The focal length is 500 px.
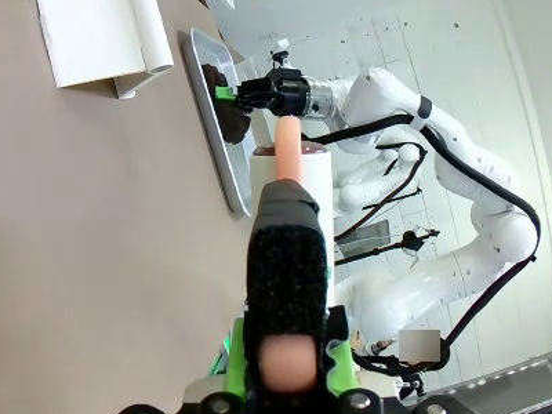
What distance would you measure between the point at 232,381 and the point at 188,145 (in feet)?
2.276

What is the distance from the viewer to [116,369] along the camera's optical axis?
0.409 meters

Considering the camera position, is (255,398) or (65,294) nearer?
(255,398)

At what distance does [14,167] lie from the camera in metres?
0.346

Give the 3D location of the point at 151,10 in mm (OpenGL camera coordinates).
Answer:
(-115, 183, -431)

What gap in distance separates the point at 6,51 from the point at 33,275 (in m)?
0.183

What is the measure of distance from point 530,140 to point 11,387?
451.5 cm

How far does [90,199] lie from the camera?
44.7 centimetres

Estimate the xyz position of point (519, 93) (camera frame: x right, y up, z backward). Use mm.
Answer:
(2162, 976, -3989)

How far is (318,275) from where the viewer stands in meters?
0.107

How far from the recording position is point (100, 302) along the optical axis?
1.356 feet

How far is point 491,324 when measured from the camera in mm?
4199

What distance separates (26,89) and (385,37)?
4.004 meters

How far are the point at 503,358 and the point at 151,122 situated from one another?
4.529 meters

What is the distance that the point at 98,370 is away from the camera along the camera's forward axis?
1.250 feet

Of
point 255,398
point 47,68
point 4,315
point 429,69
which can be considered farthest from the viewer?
point 429,69

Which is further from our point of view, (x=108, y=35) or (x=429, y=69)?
(x=429, y=69)

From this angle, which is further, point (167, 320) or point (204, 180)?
point (204, 180)

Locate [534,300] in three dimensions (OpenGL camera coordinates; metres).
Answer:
(2.393, -0.870, -4.159)

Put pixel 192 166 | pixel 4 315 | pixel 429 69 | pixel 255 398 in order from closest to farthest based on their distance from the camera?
pixel 255 398 < pixel 4 315 < pixel 192 166 < pixel 429 69

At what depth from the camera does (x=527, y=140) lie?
402.0 centimetres

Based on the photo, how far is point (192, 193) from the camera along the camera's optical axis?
730 mm

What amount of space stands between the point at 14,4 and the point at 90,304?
272 millimetres
